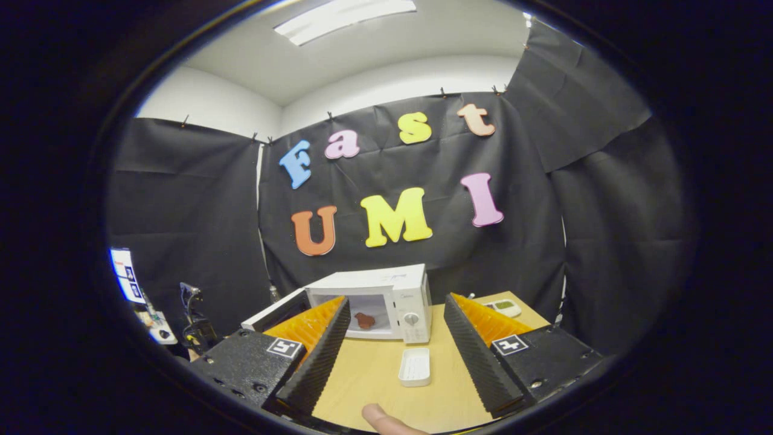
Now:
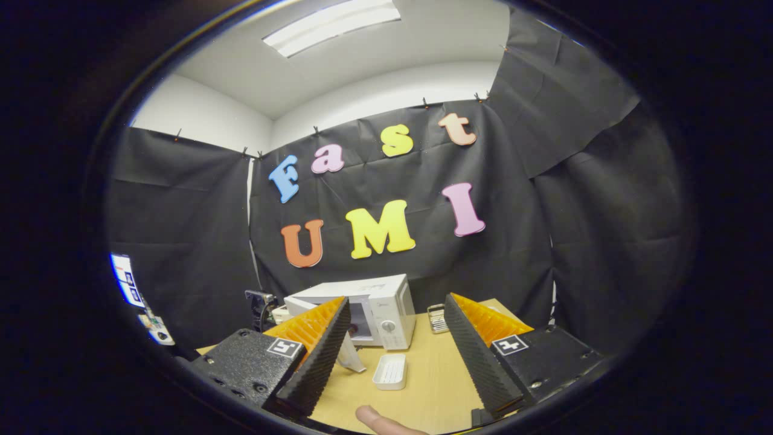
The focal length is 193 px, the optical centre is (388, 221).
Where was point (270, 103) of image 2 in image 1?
[280, 89]
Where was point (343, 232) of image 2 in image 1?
[358, 219]
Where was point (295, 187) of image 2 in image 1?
[307, 173]
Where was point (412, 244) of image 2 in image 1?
[429, 233]
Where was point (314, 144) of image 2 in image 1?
[328, 130]
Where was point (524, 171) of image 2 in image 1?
[542, 165]
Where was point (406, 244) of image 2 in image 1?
[423, 233]
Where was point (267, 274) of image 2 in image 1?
[276, 263]
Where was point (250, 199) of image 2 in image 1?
[260, 185]
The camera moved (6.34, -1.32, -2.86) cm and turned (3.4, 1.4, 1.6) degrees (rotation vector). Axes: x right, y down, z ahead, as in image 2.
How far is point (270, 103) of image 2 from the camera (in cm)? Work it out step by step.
Same point in image 1: (280, 89)
Lens distortion: too large to triangulate
Estimated depth ≈ 157.5 cm
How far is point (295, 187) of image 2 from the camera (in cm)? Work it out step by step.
Same point in image 1: (307, 173)
Lens distortion: too large to triangulate
Estimated depth ≈ 112.1 cm
